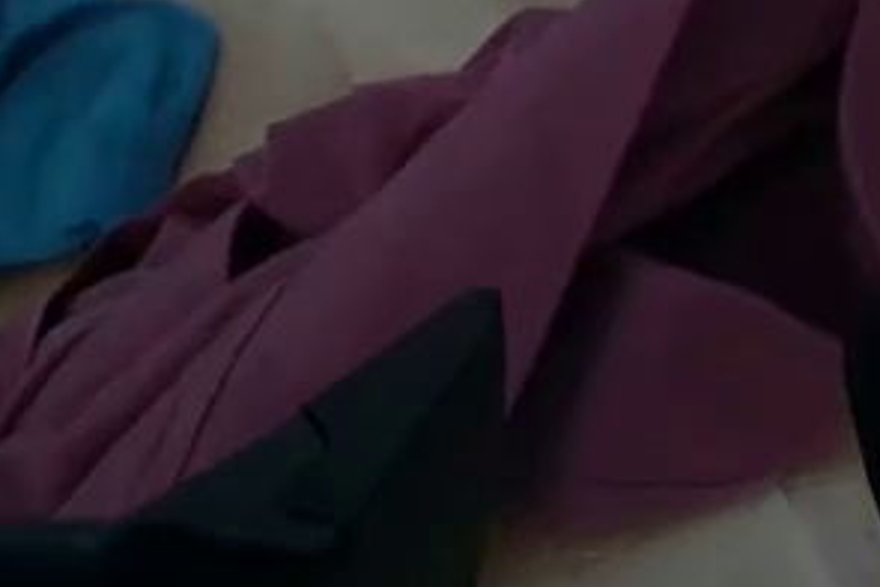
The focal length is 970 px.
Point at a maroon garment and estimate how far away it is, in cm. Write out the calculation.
Position in the image: (714, 150)
Opposite edges: (373, 88), (649, 510)
Apparent size = sqrt((649 - 373)**2 + (510 - 88)**2) = 504 px
Physical size ~ 9.4 cm
Distance from the camera = focal length * physical size / apparent size = 970 * 9.4 / 504 = 18.1 cm
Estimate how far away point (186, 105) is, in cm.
26.4
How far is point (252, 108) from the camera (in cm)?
26.3
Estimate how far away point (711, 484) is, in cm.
16.9
